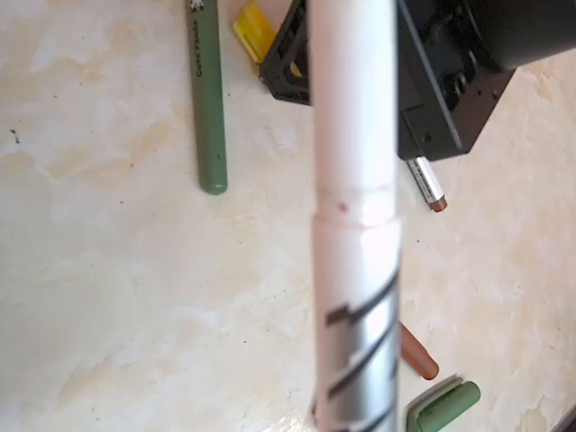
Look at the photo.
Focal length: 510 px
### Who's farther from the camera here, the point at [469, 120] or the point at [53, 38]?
The point at [53, 38]

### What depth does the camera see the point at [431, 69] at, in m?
0.144 m

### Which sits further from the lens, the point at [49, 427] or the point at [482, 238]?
The point at [482, 238]

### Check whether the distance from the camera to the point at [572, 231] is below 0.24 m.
No

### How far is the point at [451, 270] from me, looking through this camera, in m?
0.304 m

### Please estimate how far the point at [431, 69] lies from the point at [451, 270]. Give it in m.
0.185 m

